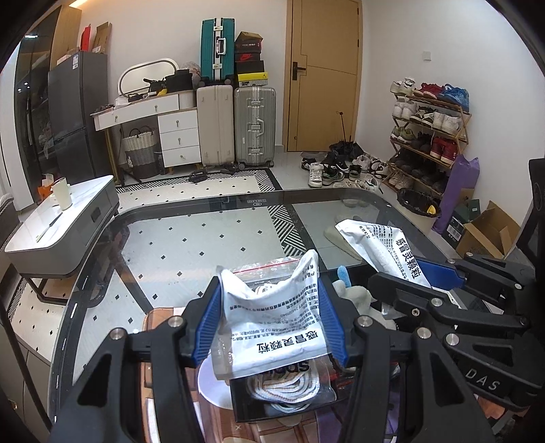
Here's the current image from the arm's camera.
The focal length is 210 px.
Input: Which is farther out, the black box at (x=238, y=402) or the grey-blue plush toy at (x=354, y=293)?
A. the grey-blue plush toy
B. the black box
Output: A. the grey-blue plush toy
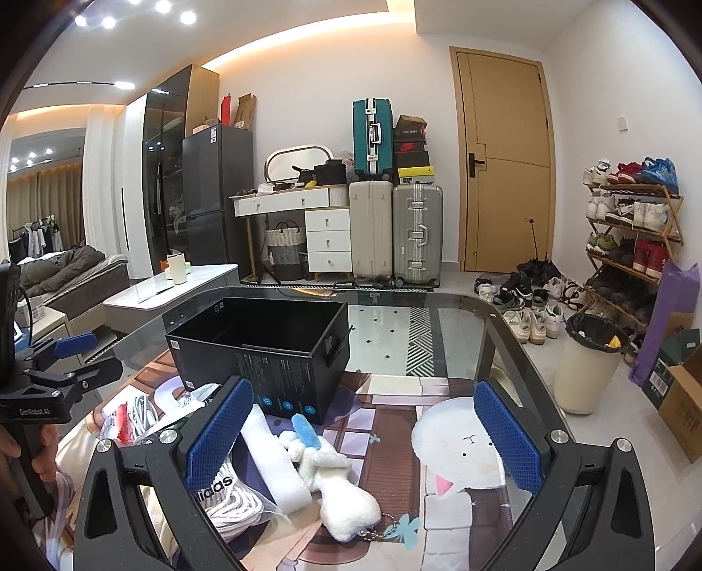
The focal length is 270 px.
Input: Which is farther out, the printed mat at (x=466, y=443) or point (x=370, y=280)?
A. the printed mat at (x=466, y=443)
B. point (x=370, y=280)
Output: B. point (x=370, y=280)
